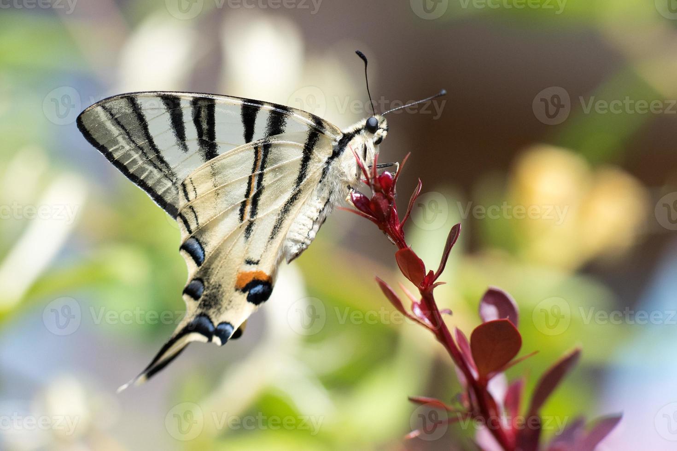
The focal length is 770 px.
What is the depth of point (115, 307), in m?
0.158
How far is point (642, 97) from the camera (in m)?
0.175
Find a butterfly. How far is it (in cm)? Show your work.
Location: (231, 191)
Edge pixels: (122, 389), (358, 50)
Apparent span = sqrt((358 - 122)^2 + (389 - 50)^2) = 413 px
True span: about 6.3 cm
Depth = focal length * true span / apparent span = 770 * 6.3 / 413 = 11.7 cm
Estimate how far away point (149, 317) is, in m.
0.161
